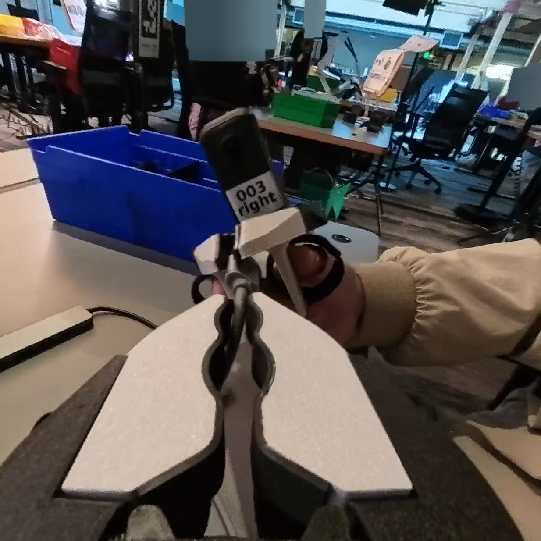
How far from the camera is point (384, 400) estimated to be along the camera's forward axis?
0.262 feet

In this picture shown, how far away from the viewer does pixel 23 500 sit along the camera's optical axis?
5.2 centimetres

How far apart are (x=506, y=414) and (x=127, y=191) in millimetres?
495

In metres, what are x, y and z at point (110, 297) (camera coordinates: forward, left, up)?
(0.362, 0.171, -0.030)

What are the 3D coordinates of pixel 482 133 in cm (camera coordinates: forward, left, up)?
(504.3, -264.7, 165.9)

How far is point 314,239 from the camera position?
0.896 ft

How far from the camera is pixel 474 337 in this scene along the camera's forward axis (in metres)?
0.34

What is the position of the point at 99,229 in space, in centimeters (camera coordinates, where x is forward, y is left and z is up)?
(48.0, 23.5, 5.4)

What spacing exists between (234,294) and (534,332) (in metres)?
0.33

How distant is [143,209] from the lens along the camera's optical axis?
44.1 cm

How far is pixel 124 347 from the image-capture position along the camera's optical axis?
0.987 feet

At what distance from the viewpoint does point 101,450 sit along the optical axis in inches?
2.46

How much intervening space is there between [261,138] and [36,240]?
0.33 m

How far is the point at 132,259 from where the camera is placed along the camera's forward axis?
44.1 cm

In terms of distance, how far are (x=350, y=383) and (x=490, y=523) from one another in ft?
0.12

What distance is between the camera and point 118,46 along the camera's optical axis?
9.081ft
